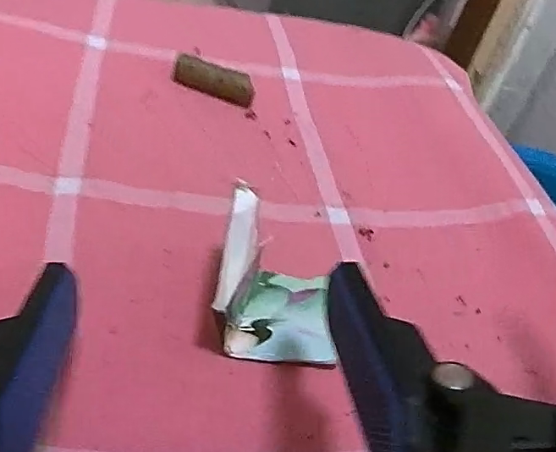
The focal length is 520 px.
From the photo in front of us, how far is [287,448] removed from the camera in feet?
0.43

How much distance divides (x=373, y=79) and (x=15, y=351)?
251mm

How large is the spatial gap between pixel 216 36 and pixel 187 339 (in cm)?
19.0

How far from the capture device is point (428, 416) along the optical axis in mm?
78

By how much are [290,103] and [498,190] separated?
112 mm

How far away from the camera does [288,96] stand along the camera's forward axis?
256mm

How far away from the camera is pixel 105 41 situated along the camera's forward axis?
0.24 m

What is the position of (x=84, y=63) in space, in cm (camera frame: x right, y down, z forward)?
(-9.0, -7.5, 22.2)

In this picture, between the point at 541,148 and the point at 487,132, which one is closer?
the point at 487,132

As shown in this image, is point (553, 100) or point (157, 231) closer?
point (157, 231)

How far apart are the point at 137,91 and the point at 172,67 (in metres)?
0.03

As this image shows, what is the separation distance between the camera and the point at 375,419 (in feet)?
0.30

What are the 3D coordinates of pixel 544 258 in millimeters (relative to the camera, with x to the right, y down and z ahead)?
(119, 18, 210)

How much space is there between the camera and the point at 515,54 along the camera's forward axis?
2.922 ft

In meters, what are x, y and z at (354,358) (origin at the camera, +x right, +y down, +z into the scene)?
(0.016, 0.028, 0.105)

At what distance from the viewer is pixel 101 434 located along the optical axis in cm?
11.8

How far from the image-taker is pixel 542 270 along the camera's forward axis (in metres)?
0.21

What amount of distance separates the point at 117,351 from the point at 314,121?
153 millimetres

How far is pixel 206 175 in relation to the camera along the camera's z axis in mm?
199

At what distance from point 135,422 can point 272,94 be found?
0.18 meters

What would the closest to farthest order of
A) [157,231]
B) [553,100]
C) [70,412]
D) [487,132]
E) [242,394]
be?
1. [70,412]
2. [242,394]
3. [157,231]
4. [487,132]
5. [553,100]

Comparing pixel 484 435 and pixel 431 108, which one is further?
pixel 431 108

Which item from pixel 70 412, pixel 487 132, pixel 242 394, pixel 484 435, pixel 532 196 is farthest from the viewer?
pixel 487 132
